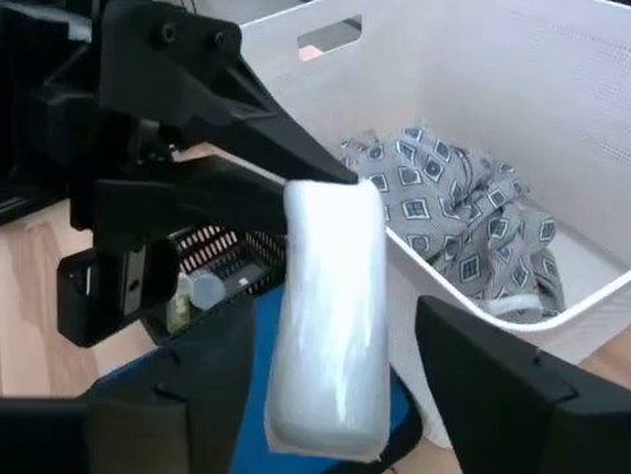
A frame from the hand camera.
farther from camera: the point at <423, 412> or the point at <610, 256>?
[A] the point at <423, 412> [B] the point at <610, 256>
Answer: B
Work out how far the point at <318, 406> is from the camera's viewpoint. Roughly is fine.
Answer: 4 inches.
Looking at this photo, would you say the point at <521, 270> is nearer to the camera than the point at <463, 452>?
[A] No [B] Yes
Answer: A
How far is the point at <188, 206> from me, looking through this camera?
[A] 6 inches [B] 3 inches
Answer: A
